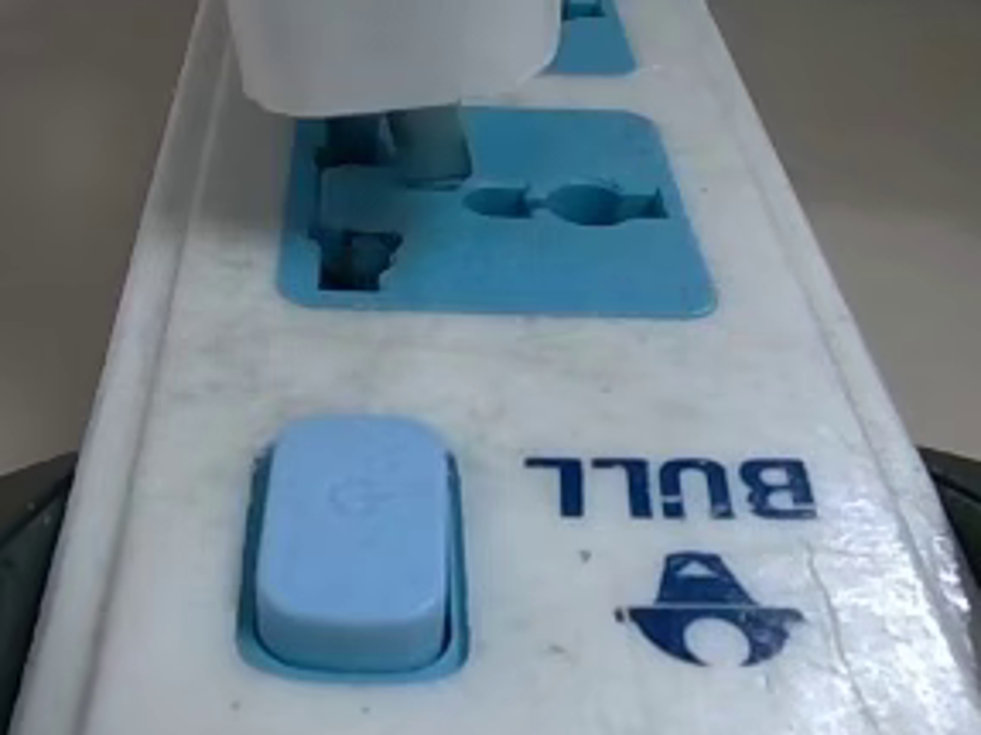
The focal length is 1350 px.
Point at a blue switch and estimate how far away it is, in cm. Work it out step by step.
Pixel: (357, 528)
Opposite edges: (254, 546), (456, 546)
Span in pixels = 456 - 254 = 202 px
True span ≈ 1.1 cm
Distance from the camera = focal length * true span / span in pixels = 1350 * 1.1 / 202 = 7.4 cm
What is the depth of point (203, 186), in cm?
11.4
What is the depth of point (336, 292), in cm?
10.2
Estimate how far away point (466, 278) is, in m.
0.102
